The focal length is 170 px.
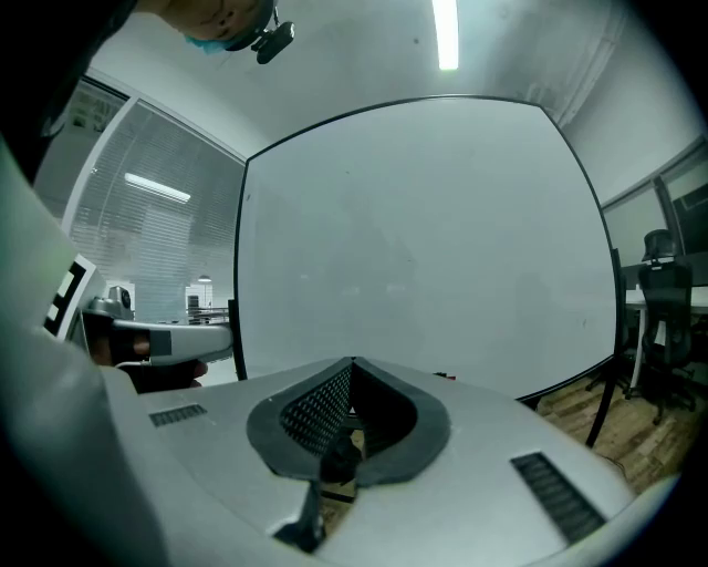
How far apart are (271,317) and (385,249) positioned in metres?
0.318

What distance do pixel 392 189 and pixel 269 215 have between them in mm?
329

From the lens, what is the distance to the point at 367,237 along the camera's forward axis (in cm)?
33.2

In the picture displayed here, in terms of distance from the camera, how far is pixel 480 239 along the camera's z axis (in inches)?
10.59

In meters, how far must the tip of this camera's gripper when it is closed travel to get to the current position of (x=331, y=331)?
0.245

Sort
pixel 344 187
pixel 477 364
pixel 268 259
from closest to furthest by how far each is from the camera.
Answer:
pixel 477 364
pixel 344 187
pixel 268 259

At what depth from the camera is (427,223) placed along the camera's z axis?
0.983ft

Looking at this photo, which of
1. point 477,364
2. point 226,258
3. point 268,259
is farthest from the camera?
point 226,258

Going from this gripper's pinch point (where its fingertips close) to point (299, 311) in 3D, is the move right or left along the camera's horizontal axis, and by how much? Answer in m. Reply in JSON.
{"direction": "left", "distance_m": 0.120}

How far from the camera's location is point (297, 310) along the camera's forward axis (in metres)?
0.369

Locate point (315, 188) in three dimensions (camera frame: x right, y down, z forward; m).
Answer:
(-0.097, -0.228, 0.378)

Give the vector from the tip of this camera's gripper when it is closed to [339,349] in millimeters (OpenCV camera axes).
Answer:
(-26, 90, 228)

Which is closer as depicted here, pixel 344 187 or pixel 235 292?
pixel 344 187

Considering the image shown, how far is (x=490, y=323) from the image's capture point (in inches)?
10.04

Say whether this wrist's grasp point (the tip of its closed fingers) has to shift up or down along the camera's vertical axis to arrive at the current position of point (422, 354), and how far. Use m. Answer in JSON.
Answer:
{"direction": "down", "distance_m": 0.086}

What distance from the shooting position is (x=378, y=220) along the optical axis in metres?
0.328

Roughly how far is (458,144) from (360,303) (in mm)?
428

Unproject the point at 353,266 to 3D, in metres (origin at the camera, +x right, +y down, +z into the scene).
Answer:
(-0.003, -0.030, 0.337)

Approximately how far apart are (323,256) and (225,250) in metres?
1.091

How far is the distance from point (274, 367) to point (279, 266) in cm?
26.0

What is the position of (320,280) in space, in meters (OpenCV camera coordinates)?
(-0.075, -0.001, 0.356)

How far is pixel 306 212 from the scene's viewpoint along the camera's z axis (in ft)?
1.244

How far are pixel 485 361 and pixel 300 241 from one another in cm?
46.5

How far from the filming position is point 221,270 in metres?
0.983

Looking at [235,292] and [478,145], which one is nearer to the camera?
[478,145]

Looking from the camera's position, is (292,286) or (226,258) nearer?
(292,286)

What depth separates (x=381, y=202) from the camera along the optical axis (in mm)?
328
